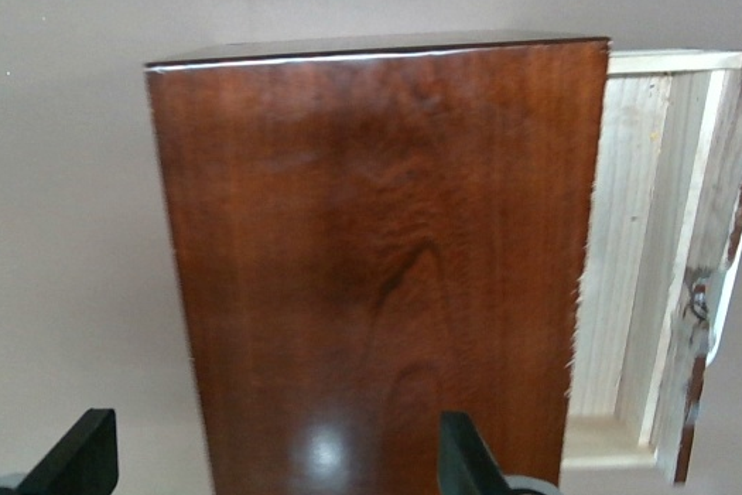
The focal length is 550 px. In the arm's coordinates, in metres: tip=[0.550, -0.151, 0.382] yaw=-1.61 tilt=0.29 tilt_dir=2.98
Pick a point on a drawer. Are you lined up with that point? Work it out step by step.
Drawer: pixel (649, 239)
Spot straight below the gripper: (306, 213)
Error right in the picture: about 0.259 m
Error up in the picture: about -0.055 m
Picture right, in the arm's axes = (cos(yaw), sin(yaw)) = (cos(-1.61), sin(-1.61)) = (-0.039, -0.999)
Picture up, in the arm's axes = (-sin(yaw), cos(yaw)) = (0.999, -0.039)
Move = error right * picture right + error up * picture up = 0.259 * (-0.039, -0.999) + (-0.055) * (0.999, -0.039) = (-0.065, -0.257) m
Target = tip + move = (0.550, -0.151) + (-0.065, -0.257) = (0.485, -0.408) m
Distance to move = sqrt((-0.065)^2 + (-0.257)^2) = 0.265 m
Lined up (within 0.02 m)? 0.265 >= 0.02, so no
